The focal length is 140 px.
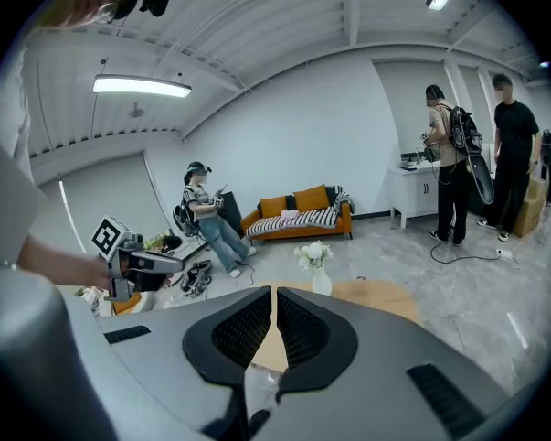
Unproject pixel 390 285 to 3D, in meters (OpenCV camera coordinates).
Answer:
(0.578, 0.329, 0.537)

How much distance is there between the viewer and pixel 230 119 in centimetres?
215.6

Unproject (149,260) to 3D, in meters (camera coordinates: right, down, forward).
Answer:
(-0.231, 0.073, 0.195)

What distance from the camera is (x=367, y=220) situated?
6.597 ft

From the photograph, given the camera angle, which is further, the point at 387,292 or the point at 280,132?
the point at 280,132

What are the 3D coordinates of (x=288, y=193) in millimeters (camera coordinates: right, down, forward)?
(224, -472, 2380)

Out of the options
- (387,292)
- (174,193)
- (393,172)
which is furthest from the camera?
(174,193)

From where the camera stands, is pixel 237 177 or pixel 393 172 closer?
pixel 393 172

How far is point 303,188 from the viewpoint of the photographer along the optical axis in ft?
7.41

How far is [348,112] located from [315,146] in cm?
72.6

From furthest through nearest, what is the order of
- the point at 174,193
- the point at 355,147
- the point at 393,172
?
1. the point at 174,193
2. the point at 355,147
3. the point at 393,172

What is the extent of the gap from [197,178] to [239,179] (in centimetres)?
111.8

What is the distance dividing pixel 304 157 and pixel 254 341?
2302mm

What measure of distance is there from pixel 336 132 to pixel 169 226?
11.310 feet

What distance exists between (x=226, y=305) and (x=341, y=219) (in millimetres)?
1771

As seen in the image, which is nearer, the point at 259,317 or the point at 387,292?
the point at 259,317

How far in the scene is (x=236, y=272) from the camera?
1743 mm

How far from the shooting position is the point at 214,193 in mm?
2938

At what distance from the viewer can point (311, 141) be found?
192.1 cm

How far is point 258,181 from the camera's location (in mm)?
2478

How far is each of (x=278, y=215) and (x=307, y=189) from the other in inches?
25.26

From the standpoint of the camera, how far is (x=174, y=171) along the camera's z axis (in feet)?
7.94

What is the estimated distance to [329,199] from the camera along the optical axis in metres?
2.05
